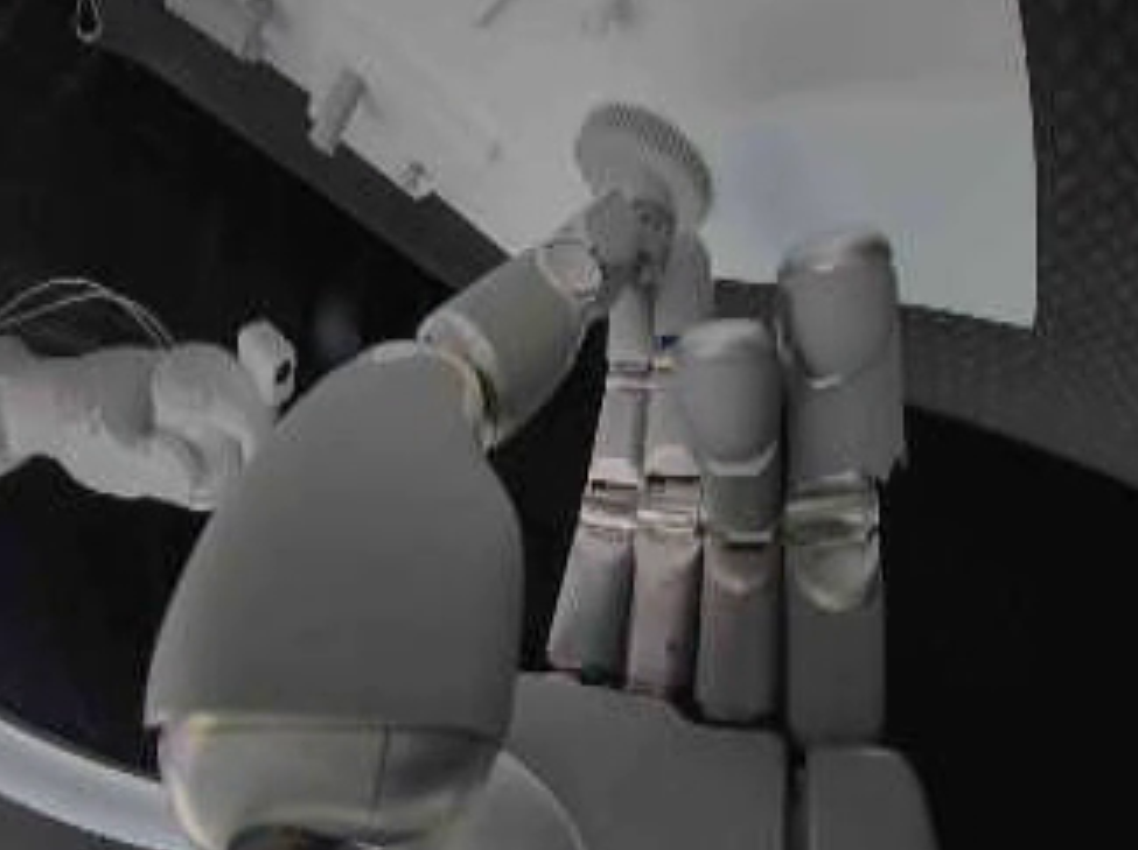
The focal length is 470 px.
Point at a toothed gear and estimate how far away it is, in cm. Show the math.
Location: (621, 145)
Opposite edges: (580, 133), (708, 189)
Size in the image = √((708 − 580)² + (189 − 133)²) = 140 px
Actual size ≈ 5.6 cm
Depth = focal length × actual size / size in the image = 470 × 5.6 / 140 = 18.8 cm
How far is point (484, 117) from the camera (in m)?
0.228
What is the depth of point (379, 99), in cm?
23.6
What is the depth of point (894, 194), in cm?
12.0
